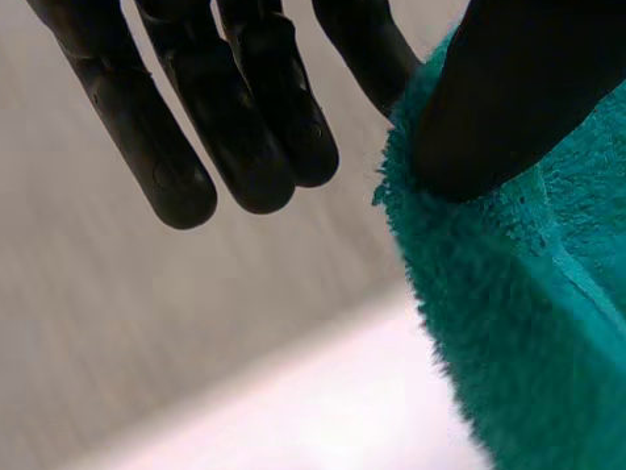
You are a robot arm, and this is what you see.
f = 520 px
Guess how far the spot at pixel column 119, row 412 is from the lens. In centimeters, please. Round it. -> roughly 57 cm
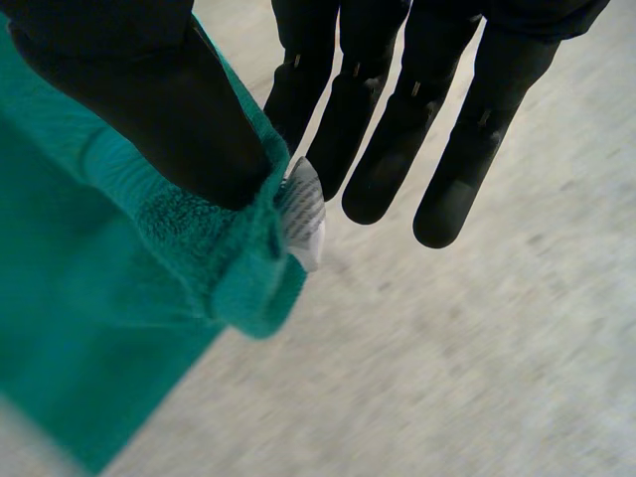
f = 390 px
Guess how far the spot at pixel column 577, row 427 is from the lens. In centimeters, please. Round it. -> roughly 53 cm
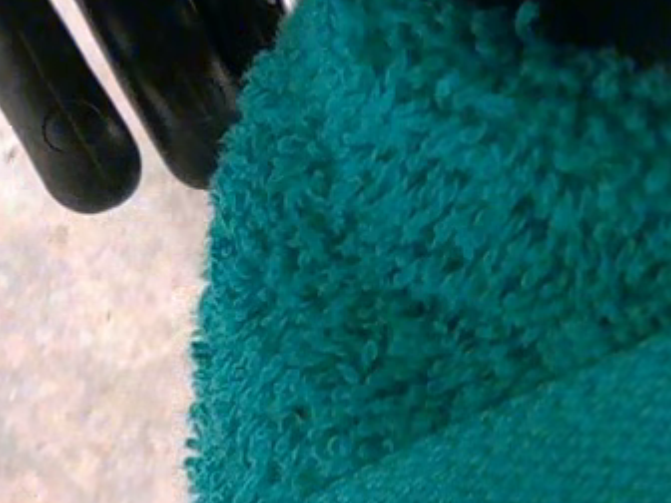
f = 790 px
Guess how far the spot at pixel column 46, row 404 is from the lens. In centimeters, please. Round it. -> roughly 70 cm
